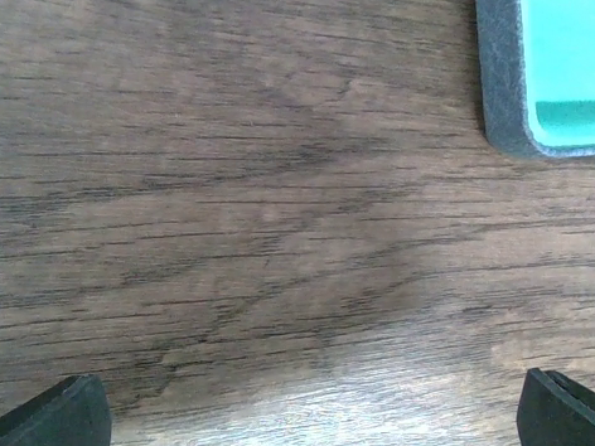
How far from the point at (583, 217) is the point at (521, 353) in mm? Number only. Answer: 39
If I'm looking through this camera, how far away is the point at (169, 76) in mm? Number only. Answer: 101
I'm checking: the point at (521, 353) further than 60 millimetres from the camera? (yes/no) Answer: yes
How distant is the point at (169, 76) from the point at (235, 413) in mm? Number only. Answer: 74
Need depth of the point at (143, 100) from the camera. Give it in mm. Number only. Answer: 101
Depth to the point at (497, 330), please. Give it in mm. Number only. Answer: 124
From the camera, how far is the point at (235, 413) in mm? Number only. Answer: 110
